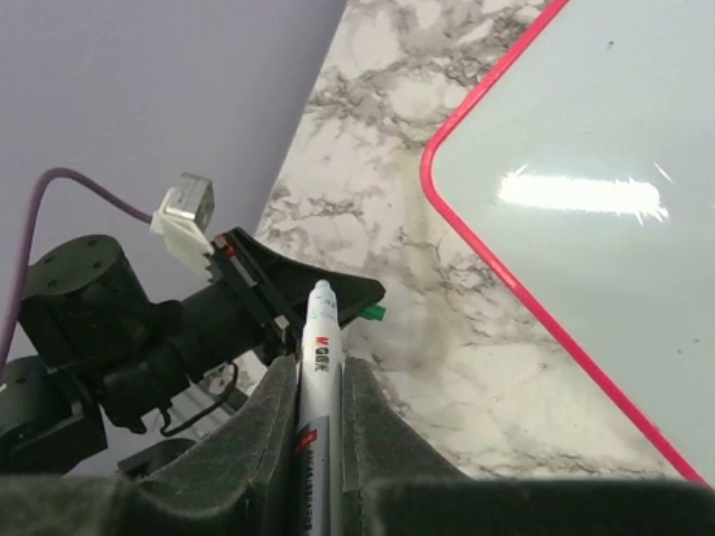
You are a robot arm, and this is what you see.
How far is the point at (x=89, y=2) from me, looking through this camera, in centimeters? 64.5 centimeters
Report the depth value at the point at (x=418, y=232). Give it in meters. 0.549 meters
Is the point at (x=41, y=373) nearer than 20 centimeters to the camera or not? no
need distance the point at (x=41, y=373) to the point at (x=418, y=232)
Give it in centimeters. 32.1 centimeters
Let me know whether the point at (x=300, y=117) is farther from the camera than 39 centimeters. yes
